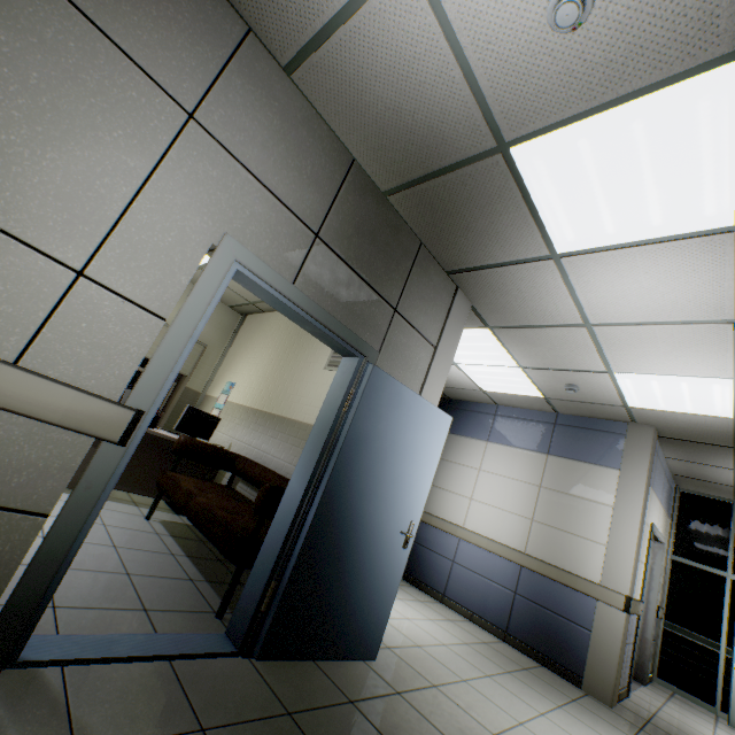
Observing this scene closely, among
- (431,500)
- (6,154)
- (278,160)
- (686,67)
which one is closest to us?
(6,154)

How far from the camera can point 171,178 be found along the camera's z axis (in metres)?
1.87

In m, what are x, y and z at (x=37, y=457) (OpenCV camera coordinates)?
(-1.41, 0.39, 1.57)

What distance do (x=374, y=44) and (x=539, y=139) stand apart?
1.02 metres

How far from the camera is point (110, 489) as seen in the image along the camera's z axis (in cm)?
175

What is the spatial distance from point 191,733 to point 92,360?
169 cm

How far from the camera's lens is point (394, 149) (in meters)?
2.47

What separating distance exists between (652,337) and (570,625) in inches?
146

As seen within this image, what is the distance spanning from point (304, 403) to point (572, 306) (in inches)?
121

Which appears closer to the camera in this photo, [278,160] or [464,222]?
[278,160]

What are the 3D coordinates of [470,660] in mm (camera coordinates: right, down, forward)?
(1041, 2972, 3723)

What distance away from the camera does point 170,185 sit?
1.87 metres

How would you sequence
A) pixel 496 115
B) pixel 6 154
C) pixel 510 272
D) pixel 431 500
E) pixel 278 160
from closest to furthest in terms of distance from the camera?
1. pixel 6 154
2. pixel 496 115
3. pixel 278 160
4. pixel 510 272
5. pixel 431 500

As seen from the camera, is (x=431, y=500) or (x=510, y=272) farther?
(x=431, y=500)

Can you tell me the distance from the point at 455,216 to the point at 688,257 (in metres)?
1.54

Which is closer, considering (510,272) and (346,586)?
(346,586)

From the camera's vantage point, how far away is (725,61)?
1.51 m

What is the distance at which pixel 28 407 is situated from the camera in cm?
151

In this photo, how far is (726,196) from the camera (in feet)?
6.46

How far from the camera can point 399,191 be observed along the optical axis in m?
2.81

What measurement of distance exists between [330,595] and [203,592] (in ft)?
3.60

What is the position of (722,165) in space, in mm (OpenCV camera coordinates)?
(1782, -1011, 1843)

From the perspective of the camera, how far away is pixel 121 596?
7.82 feet
